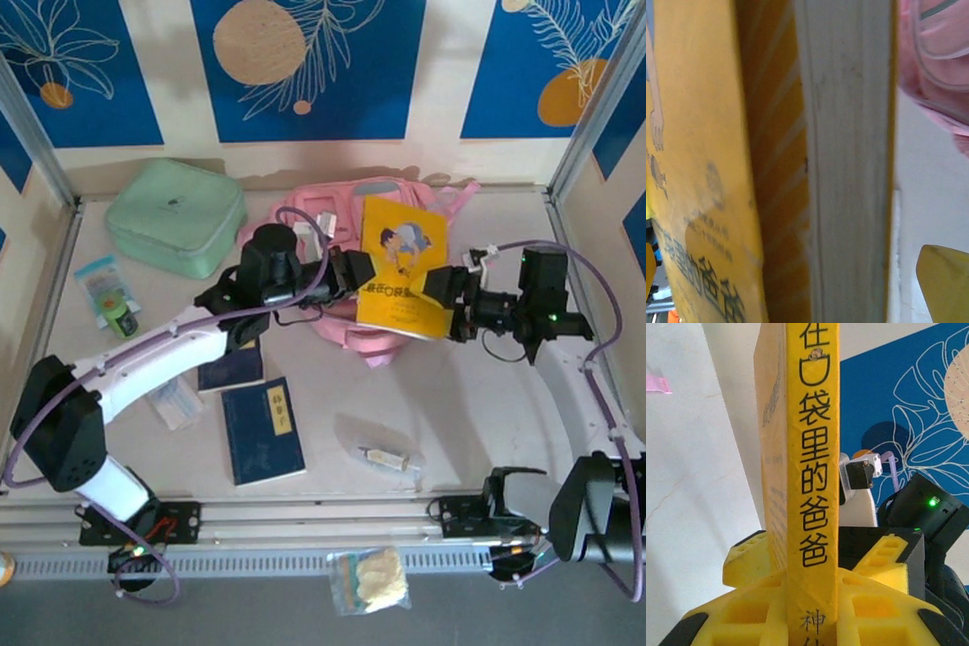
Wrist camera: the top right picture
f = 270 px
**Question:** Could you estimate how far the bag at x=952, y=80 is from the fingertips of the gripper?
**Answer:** 22.4 cm

